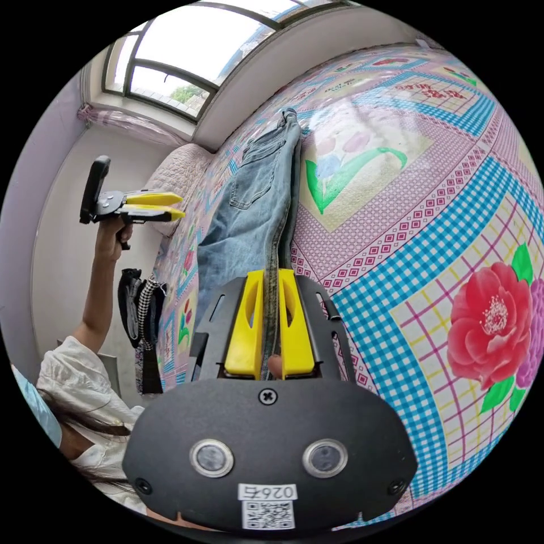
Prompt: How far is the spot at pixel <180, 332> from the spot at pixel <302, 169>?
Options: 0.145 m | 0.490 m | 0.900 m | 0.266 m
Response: 0.490 m

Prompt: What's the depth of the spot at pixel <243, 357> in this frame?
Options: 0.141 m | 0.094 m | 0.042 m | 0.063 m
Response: 0.063 m

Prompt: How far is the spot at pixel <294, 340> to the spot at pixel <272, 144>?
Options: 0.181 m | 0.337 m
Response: 0.337 m

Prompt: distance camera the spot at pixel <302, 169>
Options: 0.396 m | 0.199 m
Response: 0.199 m

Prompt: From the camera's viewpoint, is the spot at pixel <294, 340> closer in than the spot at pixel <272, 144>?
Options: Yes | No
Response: Yes

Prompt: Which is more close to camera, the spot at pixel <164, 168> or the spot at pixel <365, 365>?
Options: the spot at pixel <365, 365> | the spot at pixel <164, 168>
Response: the spot at pixel <365, 365>

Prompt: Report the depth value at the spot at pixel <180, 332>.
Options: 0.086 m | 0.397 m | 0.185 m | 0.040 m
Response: 0.397 m

